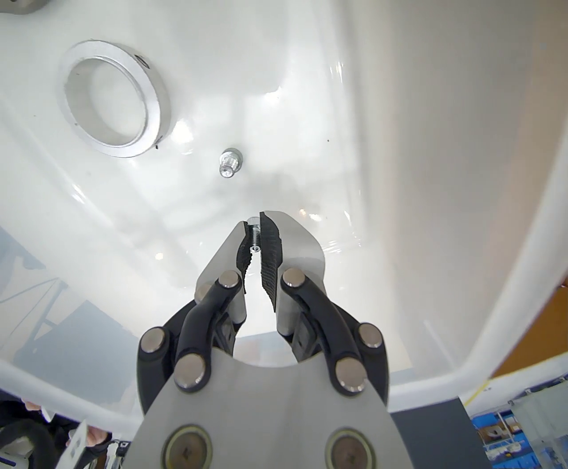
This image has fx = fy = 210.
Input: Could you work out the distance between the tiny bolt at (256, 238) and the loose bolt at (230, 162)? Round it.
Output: 2 inches
